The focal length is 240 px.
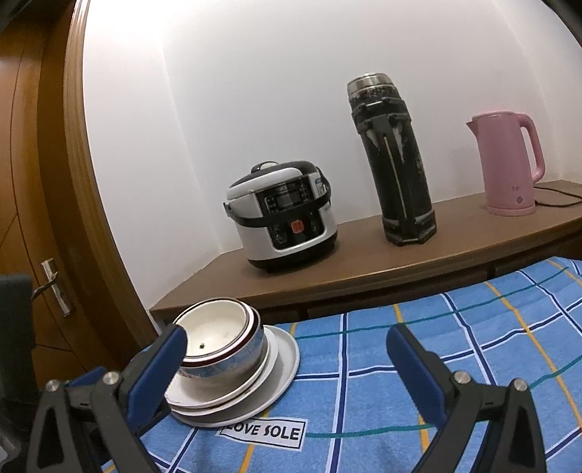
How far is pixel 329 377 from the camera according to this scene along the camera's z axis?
238 millimetres

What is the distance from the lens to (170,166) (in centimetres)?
69.2

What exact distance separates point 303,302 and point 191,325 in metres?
0.190

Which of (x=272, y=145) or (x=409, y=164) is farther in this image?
(x=272, y=145)

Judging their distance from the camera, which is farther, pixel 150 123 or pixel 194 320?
pixel 150 123

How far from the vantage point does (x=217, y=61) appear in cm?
68.6

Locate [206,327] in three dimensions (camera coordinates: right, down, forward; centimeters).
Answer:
(-11.7, 12.6, 30.5)

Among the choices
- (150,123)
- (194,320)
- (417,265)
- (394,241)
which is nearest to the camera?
(194,320)

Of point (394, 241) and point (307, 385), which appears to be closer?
point (307, 385)

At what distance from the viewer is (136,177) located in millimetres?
546

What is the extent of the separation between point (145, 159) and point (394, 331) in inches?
28.68

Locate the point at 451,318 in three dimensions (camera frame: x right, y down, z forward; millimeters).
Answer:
(211, 101, 253)

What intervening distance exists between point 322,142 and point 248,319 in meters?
0.601

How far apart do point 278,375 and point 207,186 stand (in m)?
0.716

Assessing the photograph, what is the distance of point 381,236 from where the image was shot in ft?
1.691

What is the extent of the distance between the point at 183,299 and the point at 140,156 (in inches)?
16.78

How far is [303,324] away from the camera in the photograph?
1.181 ft

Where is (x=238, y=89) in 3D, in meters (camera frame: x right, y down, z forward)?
(-0.171, -0.506, 0.704)

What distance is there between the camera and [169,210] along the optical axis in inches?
25.63

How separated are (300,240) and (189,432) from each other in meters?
0.367

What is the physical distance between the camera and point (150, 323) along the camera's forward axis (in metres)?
0.480

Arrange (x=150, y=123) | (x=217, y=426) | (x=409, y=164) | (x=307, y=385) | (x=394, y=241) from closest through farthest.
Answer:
(x=217, y=426) → (x=307, y=385) → (x=409, y=164) → (x=394, y=241) → (x=150, y=123)

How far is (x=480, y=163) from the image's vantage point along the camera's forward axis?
58.8 centimetres
